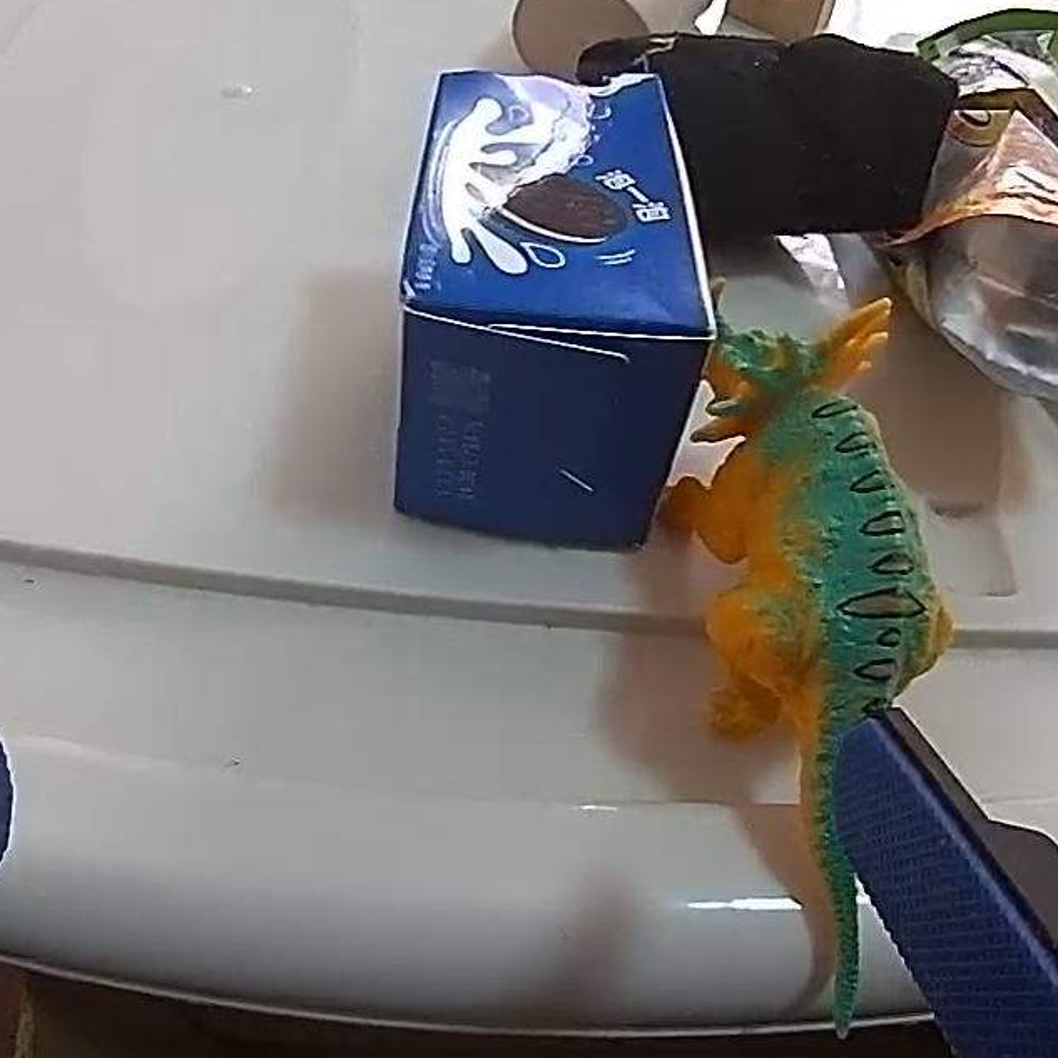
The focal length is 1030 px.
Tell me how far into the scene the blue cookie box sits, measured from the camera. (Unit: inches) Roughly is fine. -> The blue cookie box appears at a camera distance of 6 inches.
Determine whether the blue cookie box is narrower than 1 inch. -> No
